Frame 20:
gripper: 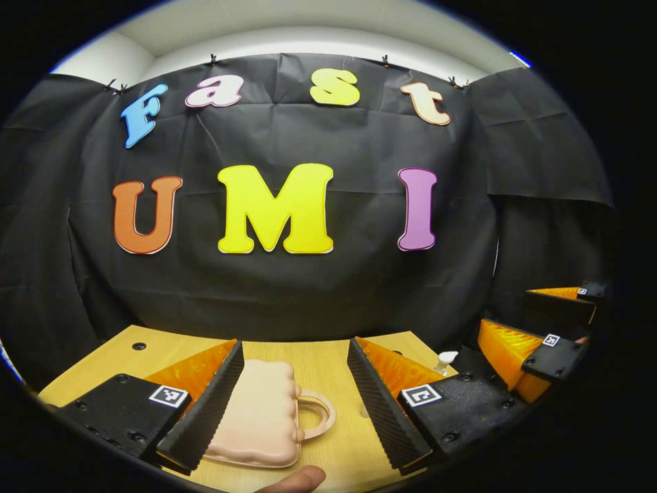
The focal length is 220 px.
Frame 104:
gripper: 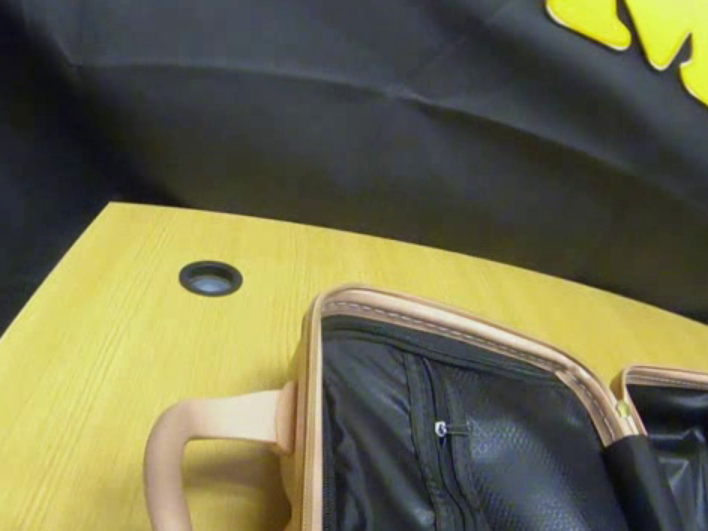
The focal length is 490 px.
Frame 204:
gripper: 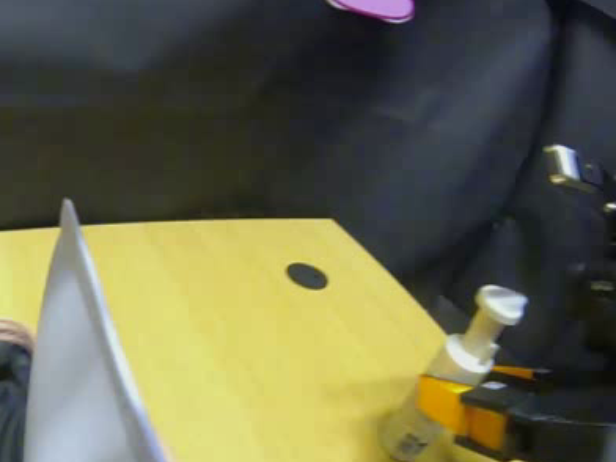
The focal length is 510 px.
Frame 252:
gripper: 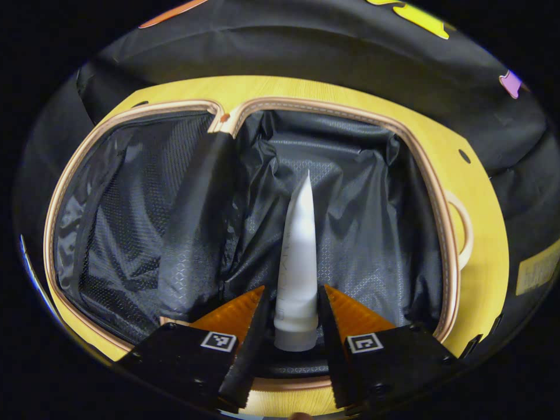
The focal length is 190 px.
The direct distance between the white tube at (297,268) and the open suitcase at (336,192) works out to 0.11 m.
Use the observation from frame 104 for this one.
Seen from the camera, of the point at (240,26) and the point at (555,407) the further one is the point at (240,26).
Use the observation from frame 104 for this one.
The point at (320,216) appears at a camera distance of 0.49 m.
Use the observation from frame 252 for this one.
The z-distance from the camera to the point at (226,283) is 0.14 m.
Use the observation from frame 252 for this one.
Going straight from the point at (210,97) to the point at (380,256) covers 0.39 m.
